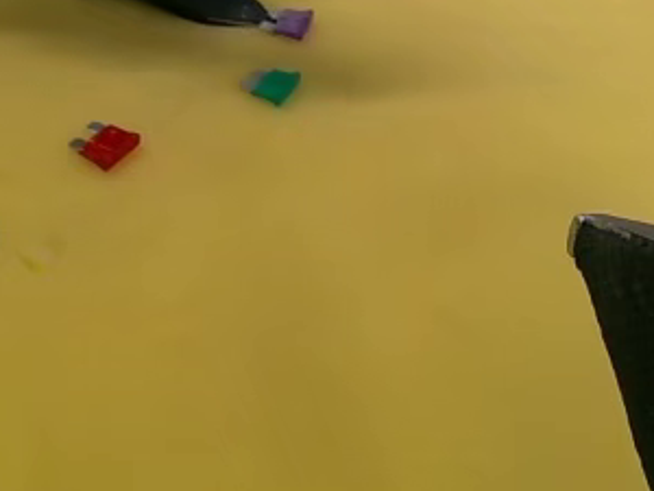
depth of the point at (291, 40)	37 cm
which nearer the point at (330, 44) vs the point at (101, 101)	The point at (101, 101)
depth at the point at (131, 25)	35 cm
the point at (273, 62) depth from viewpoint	36 cm
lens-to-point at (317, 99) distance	35 cm
